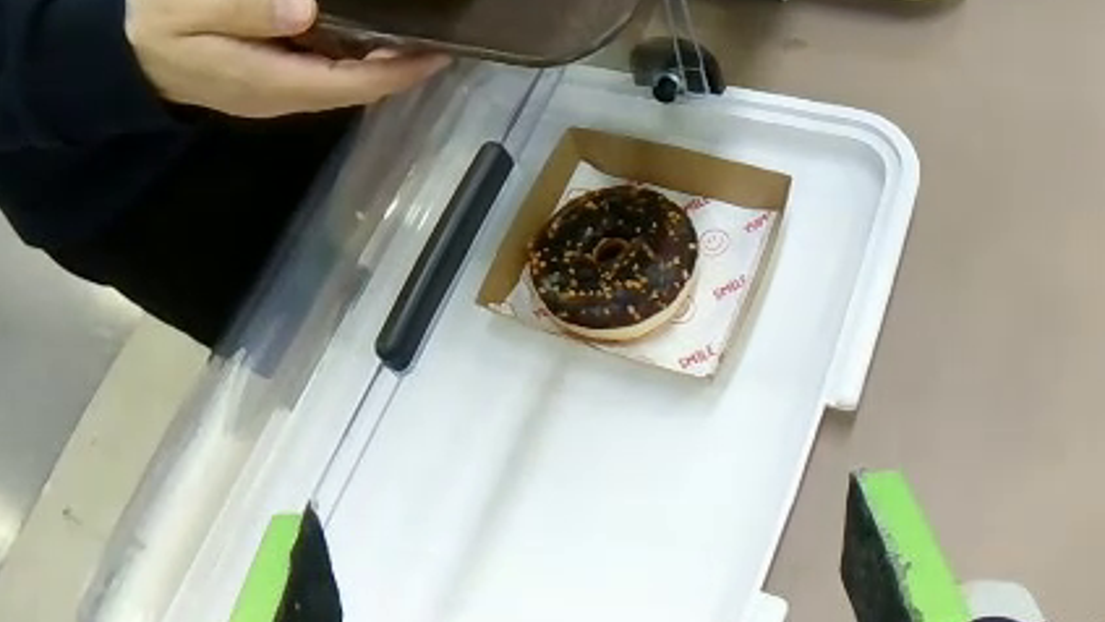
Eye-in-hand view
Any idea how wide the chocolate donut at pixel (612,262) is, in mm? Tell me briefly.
The chocolate donut at pixel (612,262) measures 93 millimetres across.
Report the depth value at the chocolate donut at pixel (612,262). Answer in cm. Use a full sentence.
Seen from the camera, the chocolate donut at pixel (612,262) lies at a depth of 51.1 centimetres.
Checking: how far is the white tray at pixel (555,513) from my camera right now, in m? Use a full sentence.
Along the camera's viewing axis, the white tray at pixel (555,513) is 0.469 metres out.
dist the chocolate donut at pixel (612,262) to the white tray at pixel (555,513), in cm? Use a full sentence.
The white tray at pixel (555,513) lies at a distance from the chocolate donut at pixel (612,262) of about 13.7 centimetres.
